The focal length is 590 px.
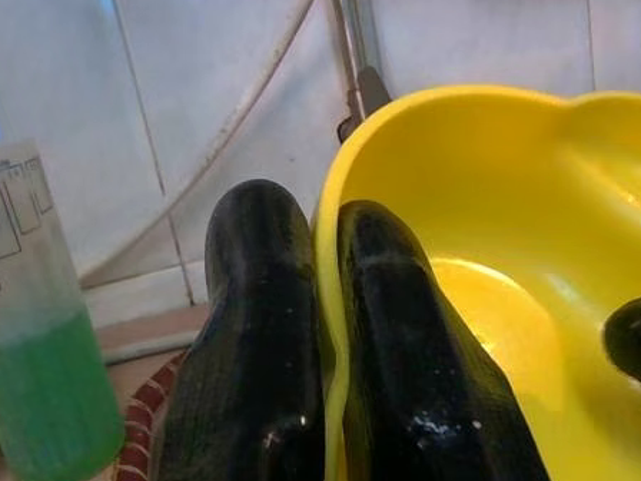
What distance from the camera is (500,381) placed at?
68 mm

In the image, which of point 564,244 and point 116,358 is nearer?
point 564,244

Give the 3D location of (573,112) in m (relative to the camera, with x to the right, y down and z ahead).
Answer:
(0.066, -0.034, 0.155)

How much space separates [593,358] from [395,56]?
343mm

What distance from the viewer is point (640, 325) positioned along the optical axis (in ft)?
0.450

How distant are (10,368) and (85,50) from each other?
0.245 meters

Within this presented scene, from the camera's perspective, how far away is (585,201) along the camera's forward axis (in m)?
0.167

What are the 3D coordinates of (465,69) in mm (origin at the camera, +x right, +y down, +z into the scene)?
(119, -141, 474)

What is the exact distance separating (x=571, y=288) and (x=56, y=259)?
0.221 meters

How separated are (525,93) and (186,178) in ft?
1.039

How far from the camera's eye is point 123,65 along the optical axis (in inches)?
16.13

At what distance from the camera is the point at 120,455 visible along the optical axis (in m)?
0.305

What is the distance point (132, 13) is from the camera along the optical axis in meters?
0.404

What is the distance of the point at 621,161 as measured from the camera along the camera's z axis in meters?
0.165

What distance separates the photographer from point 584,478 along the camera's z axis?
0.490 ft

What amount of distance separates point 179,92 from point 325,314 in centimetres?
38.0

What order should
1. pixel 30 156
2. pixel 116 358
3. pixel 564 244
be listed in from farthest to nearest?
1. pixel 116 358
2. pixel 30 156
3. pixel 564 244

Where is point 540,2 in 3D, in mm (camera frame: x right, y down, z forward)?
(181, -197, 476)

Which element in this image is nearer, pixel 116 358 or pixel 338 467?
pixel 338 467

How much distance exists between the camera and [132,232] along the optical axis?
42.9cm

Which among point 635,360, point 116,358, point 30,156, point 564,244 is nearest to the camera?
point 635,360

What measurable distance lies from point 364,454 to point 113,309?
0.420m

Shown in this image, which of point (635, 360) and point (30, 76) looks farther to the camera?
point (30, 76)
